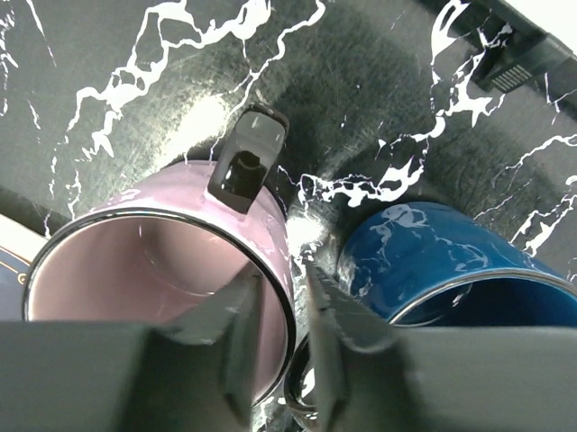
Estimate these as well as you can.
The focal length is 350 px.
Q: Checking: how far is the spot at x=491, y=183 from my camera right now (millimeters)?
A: 184
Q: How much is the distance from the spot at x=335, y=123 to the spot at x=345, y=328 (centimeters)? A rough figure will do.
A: 12
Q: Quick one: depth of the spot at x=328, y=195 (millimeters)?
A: 187
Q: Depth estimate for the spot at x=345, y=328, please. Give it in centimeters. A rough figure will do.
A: 7
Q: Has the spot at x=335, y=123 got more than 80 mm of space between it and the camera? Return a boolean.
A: true
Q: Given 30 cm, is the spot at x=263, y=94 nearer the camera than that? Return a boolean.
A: true
